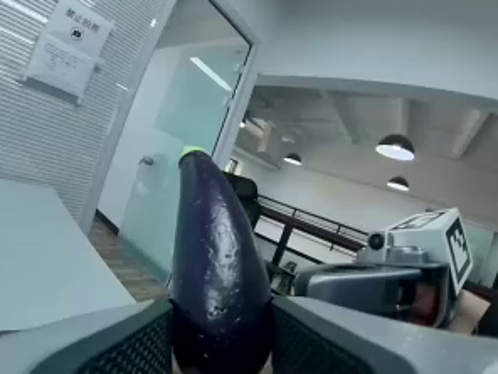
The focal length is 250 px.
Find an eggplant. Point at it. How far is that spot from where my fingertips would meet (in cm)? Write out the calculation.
Where the fingertips would meet: at (246, 293), depth ≈ 11.0 cm
Eggplant: at (217, 270), depth ≈ 9.6 cm
Ahead = object depth − fingertip depth = 9.6 − 11.0 = -1.4 cm
Right of the fingertips ≈ -1.2 cm
Down from the fingertips ≈ -1.7 cm
Total distance = √(ahead² + right² + down²) = √((-1.4)² + (-1.2)² + (-1.7)²) = 2.5 cm
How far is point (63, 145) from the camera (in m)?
1.239
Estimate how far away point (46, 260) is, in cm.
58.0
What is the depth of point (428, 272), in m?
0.163
